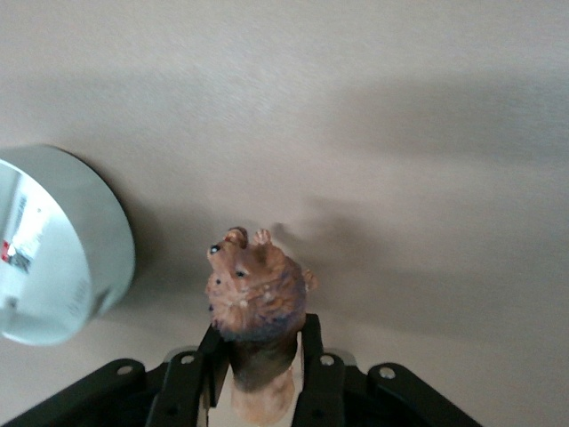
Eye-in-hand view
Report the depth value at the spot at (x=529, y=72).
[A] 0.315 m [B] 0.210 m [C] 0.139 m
[C]

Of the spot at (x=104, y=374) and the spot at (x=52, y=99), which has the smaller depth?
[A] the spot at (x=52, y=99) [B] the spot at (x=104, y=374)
[B]

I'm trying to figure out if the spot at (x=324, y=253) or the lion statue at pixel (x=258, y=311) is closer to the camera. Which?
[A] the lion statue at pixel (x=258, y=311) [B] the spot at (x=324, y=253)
[A]

